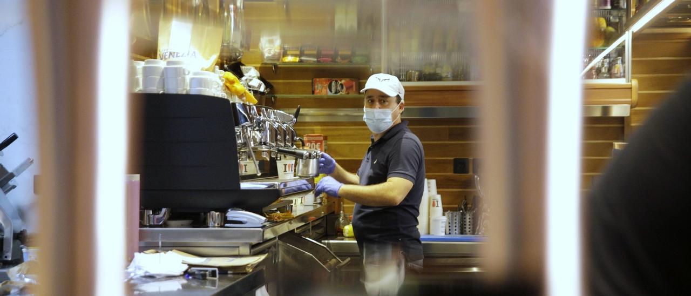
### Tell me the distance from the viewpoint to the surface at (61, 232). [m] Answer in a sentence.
The z-distance from the camera to the surface at (61, 232) is 1.74 m.

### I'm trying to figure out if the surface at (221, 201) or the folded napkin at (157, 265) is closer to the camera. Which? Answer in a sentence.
Comparing how far the surface at (221, 201) and the folded napkin at (157, 265) are from the camera, the nearer is the folded napkin at (157, 265).

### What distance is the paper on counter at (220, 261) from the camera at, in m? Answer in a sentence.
Relative to the camera, the paper on counter at (220, 261) sits at a depth of 3.19 m.

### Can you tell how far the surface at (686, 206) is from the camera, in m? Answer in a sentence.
The surface at (686, 206) is at a depth of 1.75 m.

